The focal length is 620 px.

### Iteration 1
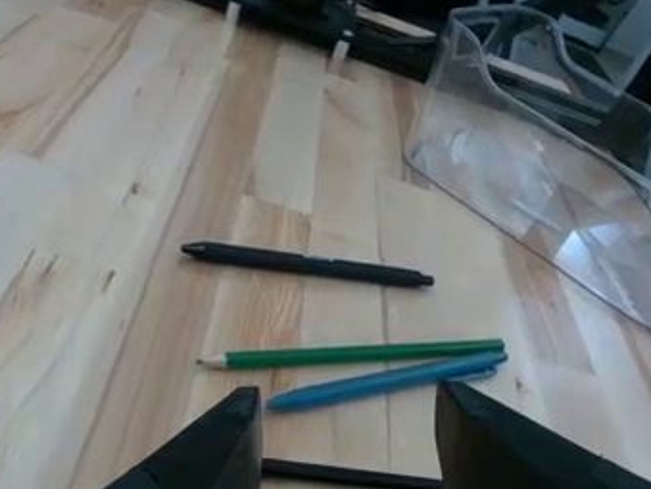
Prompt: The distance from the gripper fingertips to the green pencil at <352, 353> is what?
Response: approximately 19.3 cm


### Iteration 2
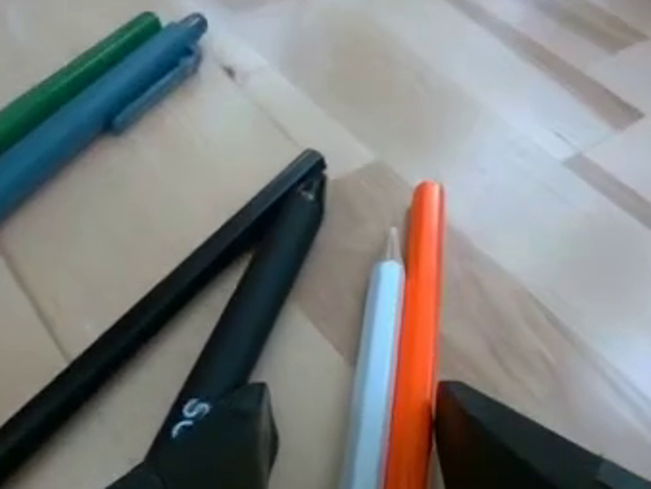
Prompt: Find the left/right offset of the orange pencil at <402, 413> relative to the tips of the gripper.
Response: 0.7 cm right

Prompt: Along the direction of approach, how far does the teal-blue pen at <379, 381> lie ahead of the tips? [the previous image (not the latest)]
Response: approximately 16.5 cm

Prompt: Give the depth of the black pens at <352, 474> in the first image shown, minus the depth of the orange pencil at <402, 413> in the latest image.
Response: 15.8 cm


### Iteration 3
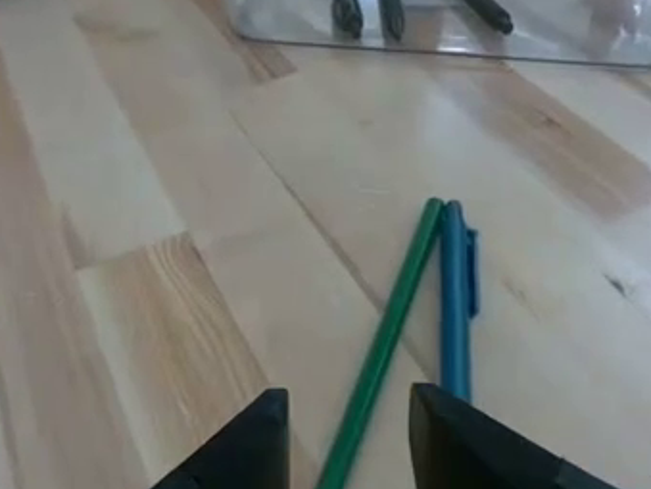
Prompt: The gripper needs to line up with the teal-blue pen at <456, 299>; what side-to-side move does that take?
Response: 4.5 cm right


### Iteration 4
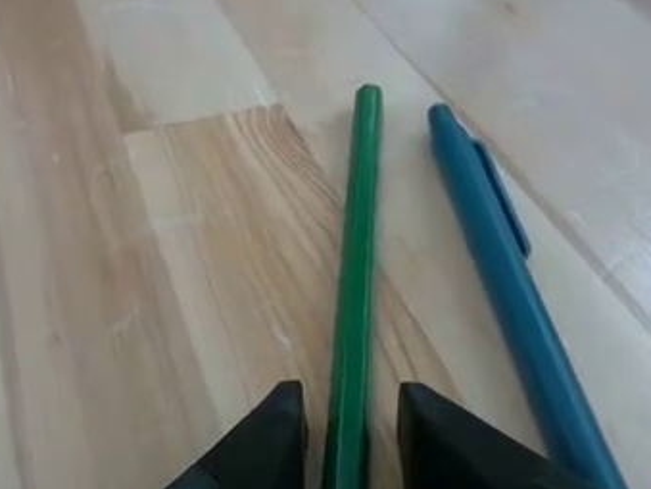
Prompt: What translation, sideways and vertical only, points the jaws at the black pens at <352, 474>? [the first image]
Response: 1.5 cm right, 9.5 cm down

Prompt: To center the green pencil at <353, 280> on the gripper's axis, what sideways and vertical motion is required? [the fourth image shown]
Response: 0.0 cm right, 2.5 cm up

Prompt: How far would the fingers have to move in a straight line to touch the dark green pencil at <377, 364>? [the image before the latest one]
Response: approximately 8.7 cm

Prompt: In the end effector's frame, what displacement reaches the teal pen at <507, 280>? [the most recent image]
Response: 2.5 cm right, 2.5 cm up, 0.2 cm back

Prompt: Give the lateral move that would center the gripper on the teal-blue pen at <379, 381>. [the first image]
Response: 3.2 cm right

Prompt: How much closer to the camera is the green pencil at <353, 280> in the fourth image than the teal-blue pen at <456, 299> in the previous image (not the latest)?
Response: 10.5 cm

